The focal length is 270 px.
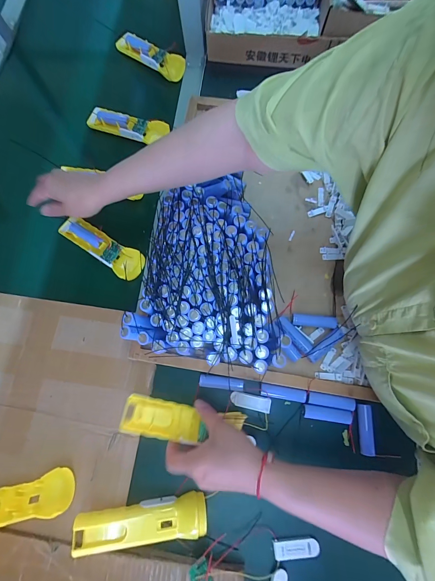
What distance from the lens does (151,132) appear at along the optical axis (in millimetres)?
517

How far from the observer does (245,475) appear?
0.297 metres

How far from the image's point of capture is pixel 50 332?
0.431 metres

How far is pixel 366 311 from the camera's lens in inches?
12.91

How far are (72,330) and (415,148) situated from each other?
474 mm

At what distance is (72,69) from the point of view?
2.184 ft

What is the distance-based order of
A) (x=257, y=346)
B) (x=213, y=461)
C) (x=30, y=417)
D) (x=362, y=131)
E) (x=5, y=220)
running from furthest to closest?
1. (x=5, y=220)
2. (x=30, y=417)
3. (x=257, y=346)
4. (x=213, y=461)
5. (x=362, y=131)

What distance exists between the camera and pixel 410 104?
0.191m

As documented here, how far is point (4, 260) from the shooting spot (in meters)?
0.630

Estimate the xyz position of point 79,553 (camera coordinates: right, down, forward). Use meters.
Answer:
(-0.165, 0.313, 0.325)

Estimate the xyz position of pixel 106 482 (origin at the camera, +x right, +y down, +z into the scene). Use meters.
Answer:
(-0.150, 0.260, 0.369)

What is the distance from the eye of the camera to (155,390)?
0.412 meters

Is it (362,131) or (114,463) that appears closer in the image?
(362,131)

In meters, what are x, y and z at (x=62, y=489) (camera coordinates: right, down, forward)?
(-0.200, 0.257, 0.353)

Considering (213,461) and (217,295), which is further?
(217,295)

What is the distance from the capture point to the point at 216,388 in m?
0.402

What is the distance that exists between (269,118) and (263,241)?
0.541ft

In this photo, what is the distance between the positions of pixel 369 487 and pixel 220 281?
11.16 inches

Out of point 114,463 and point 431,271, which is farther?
point 114,463

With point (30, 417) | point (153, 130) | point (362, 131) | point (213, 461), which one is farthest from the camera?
point (153, 130)

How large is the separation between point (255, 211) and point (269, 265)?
127mm

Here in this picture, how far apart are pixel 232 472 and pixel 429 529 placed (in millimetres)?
180

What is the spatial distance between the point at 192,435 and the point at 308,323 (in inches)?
9.04
